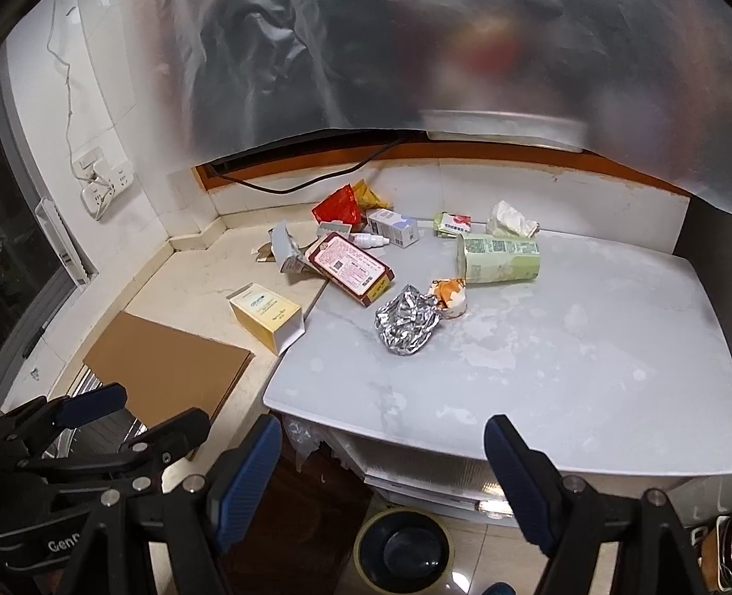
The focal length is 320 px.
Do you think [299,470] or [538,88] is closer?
[538,88]

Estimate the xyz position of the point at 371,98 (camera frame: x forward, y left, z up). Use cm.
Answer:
(37.1, -0.3, 26.9)

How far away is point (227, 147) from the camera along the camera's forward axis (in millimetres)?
440

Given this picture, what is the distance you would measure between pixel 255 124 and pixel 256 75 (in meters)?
0.08

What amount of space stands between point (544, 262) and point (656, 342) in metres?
0.19

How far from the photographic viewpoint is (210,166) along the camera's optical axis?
592 millimetres

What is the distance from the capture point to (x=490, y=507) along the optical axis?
411 millimetres

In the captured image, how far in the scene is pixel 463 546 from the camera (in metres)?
0.65

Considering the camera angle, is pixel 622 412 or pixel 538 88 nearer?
pixel 622 412

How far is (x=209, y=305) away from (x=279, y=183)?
26.0cm

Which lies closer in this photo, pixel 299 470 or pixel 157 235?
pixel 299 470

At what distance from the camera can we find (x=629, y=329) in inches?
10.89

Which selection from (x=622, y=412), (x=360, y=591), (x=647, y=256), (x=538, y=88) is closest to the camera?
(x=622, y=412)

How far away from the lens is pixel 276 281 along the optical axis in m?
0.48

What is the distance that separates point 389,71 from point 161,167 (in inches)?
17.54

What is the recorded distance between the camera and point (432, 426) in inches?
10.48

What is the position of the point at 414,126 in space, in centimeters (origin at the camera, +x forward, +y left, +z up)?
(38.1, -6.2, 23.0)

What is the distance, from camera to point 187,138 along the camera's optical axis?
443 mm

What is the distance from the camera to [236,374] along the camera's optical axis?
0.35 metres

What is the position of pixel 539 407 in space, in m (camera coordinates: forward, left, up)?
(0.248, -0.158, -0.097)

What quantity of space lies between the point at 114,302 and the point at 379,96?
0.66 m

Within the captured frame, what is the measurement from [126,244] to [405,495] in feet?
2.66

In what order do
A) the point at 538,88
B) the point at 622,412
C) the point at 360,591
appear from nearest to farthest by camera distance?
1. the point at 622,412
2. the point at 538,88
3. the point at 360,591
